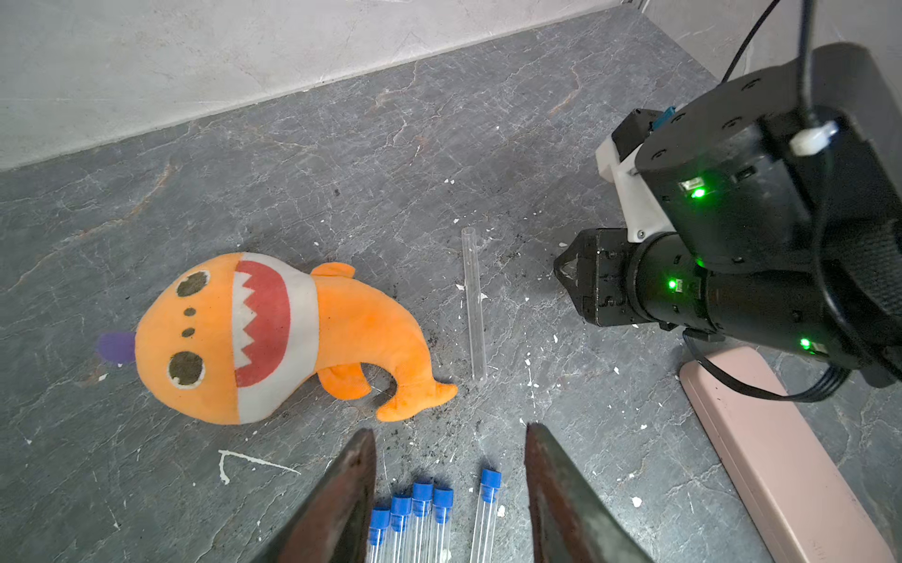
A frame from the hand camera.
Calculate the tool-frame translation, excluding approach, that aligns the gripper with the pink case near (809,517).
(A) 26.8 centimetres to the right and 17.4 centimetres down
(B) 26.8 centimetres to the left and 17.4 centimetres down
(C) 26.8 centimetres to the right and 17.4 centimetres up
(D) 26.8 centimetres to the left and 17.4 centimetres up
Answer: A
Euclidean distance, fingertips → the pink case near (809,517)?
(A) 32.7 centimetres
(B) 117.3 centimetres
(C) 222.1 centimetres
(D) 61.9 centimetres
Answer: A
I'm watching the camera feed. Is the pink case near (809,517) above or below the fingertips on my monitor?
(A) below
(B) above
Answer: A
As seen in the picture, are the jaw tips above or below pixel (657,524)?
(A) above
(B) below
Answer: A
